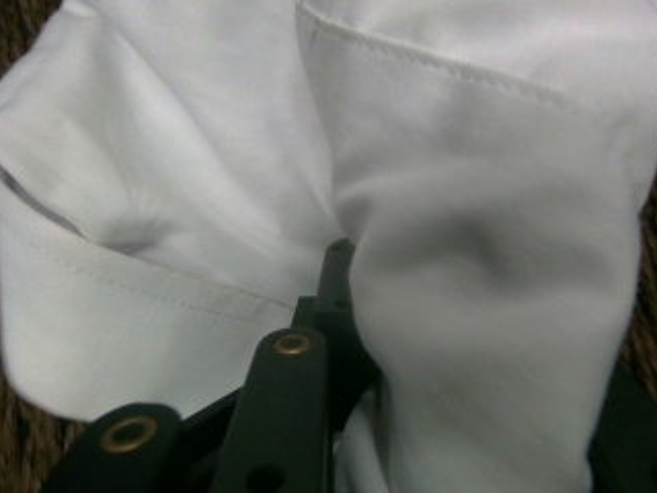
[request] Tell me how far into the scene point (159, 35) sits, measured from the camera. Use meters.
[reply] Point (159, 35) sits about 0.105 m away.
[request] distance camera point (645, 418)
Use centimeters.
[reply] I'd estimate 5.7 cm.
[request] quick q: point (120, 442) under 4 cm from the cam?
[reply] no
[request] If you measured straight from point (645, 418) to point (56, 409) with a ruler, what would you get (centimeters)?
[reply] It's about 11.7 cm.
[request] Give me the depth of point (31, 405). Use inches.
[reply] The camera is 4.6 in from point (31, 405).
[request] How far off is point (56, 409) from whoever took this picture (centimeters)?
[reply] Looks like 10.7 cm.
